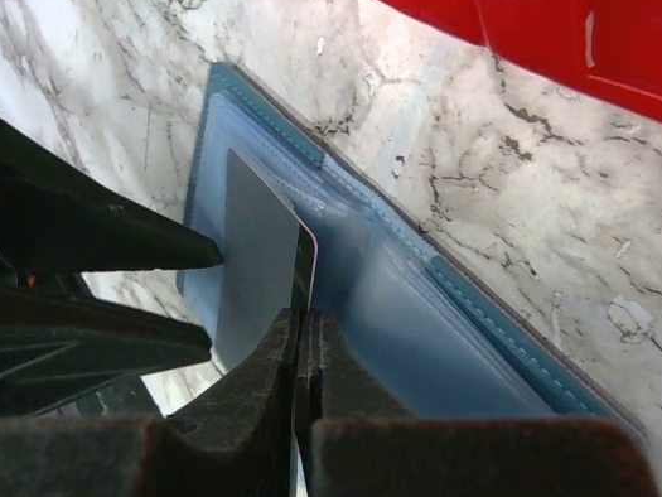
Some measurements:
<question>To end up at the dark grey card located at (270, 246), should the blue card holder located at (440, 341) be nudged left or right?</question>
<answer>left</answer>
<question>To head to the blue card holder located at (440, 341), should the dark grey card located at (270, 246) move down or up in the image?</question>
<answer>down</answer>
